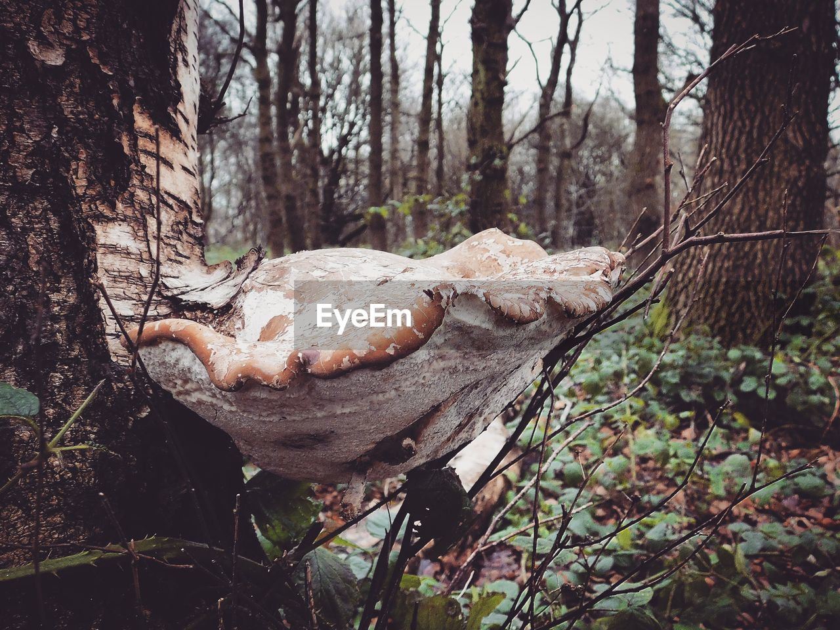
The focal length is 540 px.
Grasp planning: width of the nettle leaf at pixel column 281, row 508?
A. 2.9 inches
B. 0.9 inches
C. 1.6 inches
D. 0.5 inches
C. 1.6 inches
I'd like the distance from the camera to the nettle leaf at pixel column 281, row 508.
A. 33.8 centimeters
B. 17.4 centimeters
A. 33.8 centimeters
